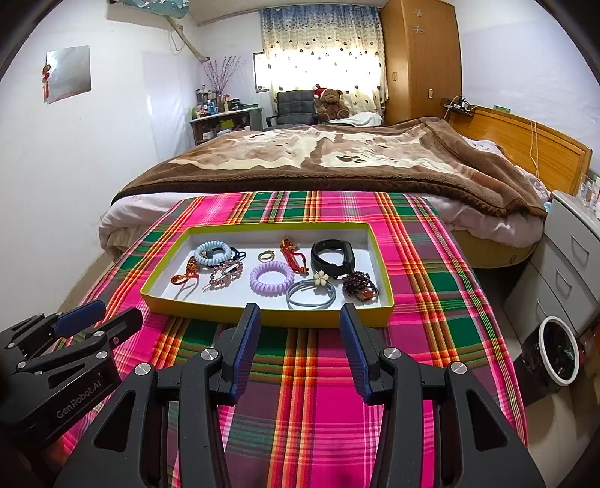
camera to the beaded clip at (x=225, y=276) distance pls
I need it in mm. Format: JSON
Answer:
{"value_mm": 286}
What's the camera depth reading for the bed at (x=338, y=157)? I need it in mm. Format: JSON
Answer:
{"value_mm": 941}
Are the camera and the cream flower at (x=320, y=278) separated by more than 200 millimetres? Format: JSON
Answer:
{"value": true}
